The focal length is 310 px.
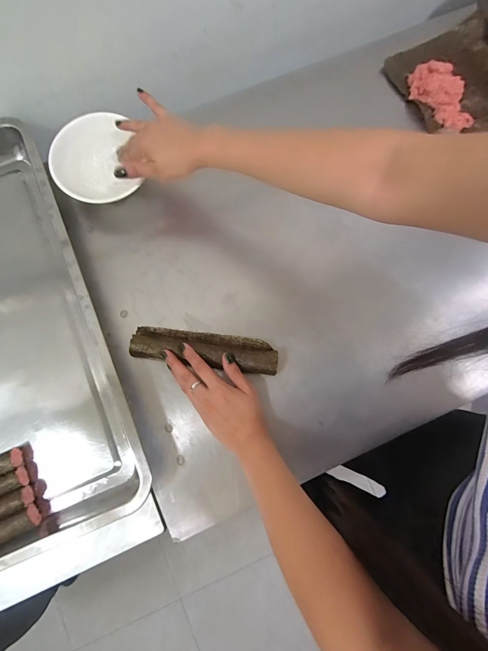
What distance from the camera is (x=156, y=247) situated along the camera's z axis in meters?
0.489

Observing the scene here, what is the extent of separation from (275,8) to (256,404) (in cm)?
61.0

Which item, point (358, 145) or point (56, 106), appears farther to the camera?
point (56, 106)

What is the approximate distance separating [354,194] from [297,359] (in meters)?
0.231

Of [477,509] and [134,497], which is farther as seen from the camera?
[134,497]

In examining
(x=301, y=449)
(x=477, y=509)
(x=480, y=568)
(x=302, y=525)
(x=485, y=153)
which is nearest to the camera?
(x=480, y=568)

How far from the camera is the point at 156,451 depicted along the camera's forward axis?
41.4 centimetres

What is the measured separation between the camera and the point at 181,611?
1.055 metres

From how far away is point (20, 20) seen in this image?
411 mm

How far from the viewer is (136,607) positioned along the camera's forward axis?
1043 mm

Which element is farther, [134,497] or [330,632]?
[134,497]

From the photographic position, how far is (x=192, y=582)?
3.453 feet

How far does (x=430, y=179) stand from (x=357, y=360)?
25.5 cm

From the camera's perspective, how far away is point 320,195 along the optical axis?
34.7 cm

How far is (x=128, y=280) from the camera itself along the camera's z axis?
466mm

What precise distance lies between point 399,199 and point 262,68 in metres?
0.458

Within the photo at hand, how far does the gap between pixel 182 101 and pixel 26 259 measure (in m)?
0.406

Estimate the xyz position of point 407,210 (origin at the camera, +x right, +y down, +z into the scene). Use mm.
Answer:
(140, -99, 284)

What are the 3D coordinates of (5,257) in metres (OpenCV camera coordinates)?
(-0.439, -0.122, 0.549)

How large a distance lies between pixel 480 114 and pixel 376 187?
45.0 centimetres

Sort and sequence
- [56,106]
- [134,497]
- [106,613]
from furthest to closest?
[106,613], [56,106], [134,497]

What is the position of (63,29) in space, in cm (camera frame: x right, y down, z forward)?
(-25.6, -41.6, 43.9)

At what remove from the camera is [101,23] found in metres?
0.453
